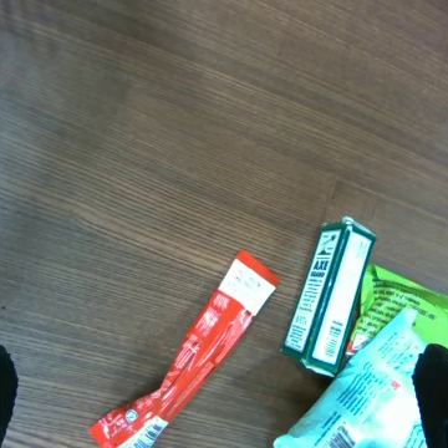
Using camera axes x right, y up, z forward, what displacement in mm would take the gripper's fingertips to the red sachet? (-51, -86, 141)
